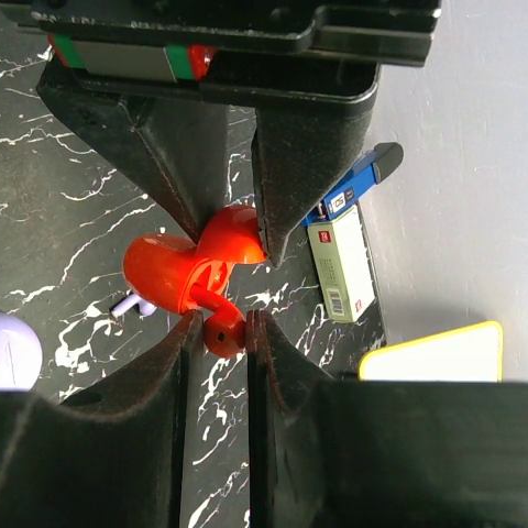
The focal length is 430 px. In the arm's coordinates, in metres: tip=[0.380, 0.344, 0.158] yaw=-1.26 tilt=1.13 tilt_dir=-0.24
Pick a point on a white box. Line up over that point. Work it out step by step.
White box: pixel (338, 242)
Going straight down, the gripper lands at: (225, 316)
Gap right in the picture ≈ 0.274 m
Gap up in the picture ≈ 0.041 m
Picture right, in the arm's axes = (cos(yaw), sin(yaw)) = (cos(-1.26), sin(-1.26)) = (0.306, -0.952)
Picture up, in the arm's axes = (-sin(yaw), cos(yaw)) = (0.952, 0.306)
Move = gap right × picture right + gap up × picture up = 0.274 × (0.306, -0.952) + 0.041 × (0.952, 0.306) = (0.123, -0.248) m
New position = tip + move = (0.380, 0.344) + (0.123, -0.248) = (0.503, 0.096) m
Length of the move = √(0.123² + (-0.248)²) = 0.277 m
Lined up to begin with (within 0.02 m)? 0.277 ≥ 0.02, so no
